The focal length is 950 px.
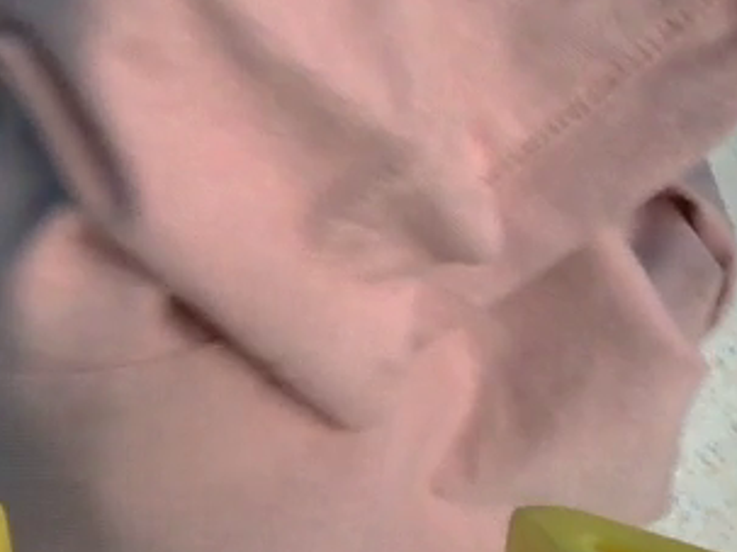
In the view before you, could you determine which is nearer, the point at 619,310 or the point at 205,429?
the point at 205,429

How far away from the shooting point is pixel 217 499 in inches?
6.05

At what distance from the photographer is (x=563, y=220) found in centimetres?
17.5

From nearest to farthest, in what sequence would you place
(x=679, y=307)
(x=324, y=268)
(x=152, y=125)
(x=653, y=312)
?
(x=152, y=125) → (x=324, y=268) → (x=653, y=312) → (x=679, y=307)

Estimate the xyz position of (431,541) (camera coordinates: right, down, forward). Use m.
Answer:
(0.013, 0.057, 0.213)

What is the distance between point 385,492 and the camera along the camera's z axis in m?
0.187

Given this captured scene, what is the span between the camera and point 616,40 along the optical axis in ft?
0.540

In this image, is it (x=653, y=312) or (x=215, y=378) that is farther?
(x=653, y=312)

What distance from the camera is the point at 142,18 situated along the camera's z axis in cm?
13.1

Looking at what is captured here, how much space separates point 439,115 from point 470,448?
9.1cm

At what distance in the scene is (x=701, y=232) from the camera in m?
0.305

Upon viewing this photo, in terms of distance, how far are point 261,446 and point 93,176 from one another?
0.054 m

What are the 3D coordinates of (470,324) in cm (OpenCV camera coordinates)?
(2.1, 1.0, 21.1)

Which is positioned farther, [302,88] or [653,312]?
[653,312]

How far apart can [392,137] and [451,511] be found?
0.330 ft

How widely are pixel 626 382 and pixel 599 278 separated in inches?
0.93

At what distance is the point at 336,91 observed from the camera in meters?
0.145

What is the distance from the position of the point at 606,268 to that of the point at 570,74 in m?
0.049

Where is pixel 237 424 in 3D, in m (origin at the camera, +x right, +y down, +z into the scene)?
(-0.022, 0.024, 0.156)

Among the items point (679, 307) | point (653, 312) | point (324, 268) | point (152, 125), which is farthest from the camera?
point (679, 307)

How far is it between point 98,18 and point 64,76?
1.0 cm

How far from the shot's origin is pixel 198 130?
13.8 centimetres

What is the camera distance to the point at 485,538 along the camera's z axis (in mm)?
223
